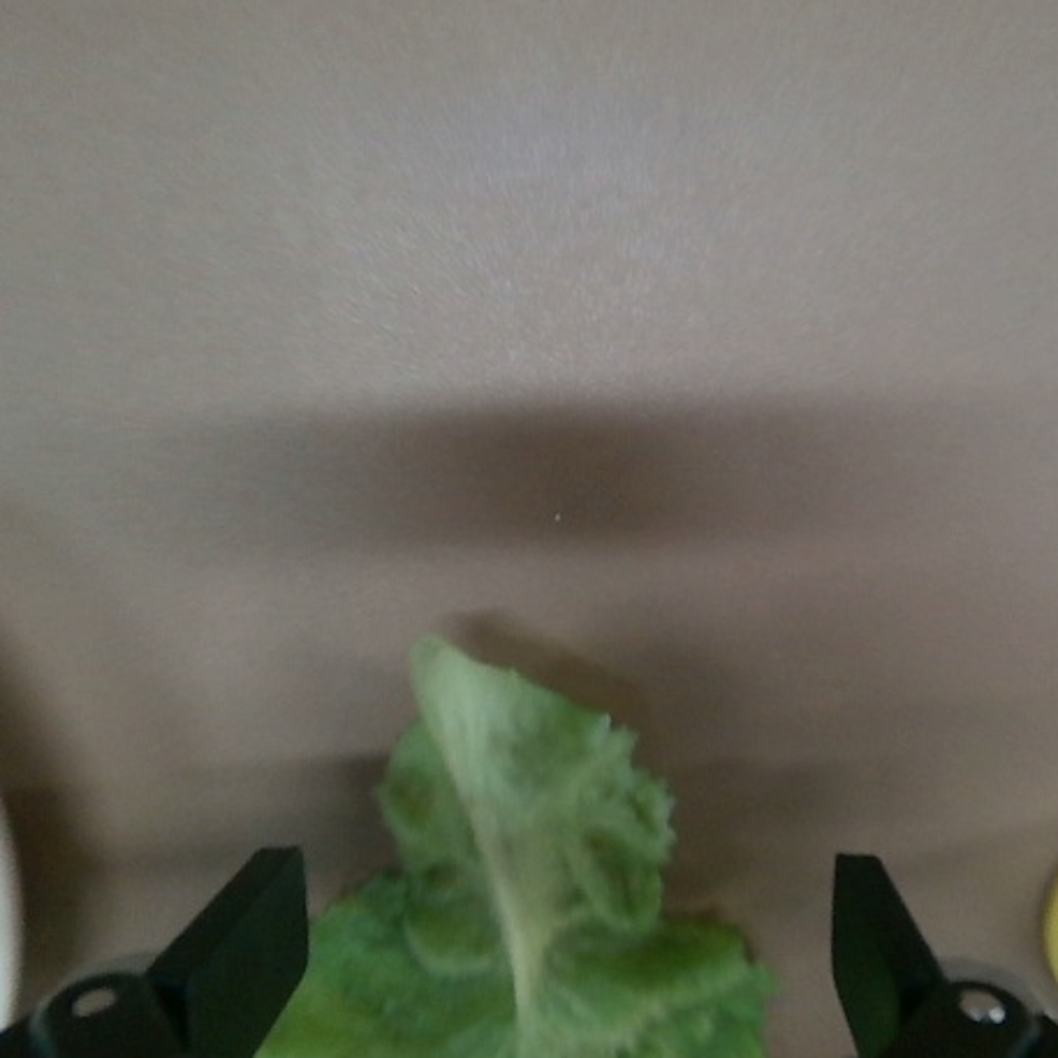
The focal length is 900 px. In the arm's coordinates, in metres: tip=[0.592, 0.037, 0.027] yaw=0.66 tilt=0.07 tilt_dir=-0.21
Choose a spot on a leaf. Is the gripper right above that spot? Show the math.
Leaf: pixel (519, 941)
Spot straight below the gripper: (579, 832)
Gap right in the image ≈ -0.013 m
Gap up in the image ≈ -0.023 m
Image right, in the arm's axes = (cos(yaw), sin(yaw)) = (cos(0.66), sin(0.66)) = (0.790, 0.613)
Image up, in the arm's axes = (-sin(yaw), cos(yaw)) = (-0.613, 0.790)
Move = gap right × image right + gap up × image up = -0.013 × (0.790, 0.613) + (-0.023) × (-0.613, 0.790) = (0.004, -0.026) m
New position = tip + move = (0.592, 0.037) + (0.004, -0.026) = (0.596, 0.011) m
Length of the move = √(0.004² + (-0.026)²) = 0.026 m
Lined up (within 0.02 m)? 0.026 ≥ 0.02, so no
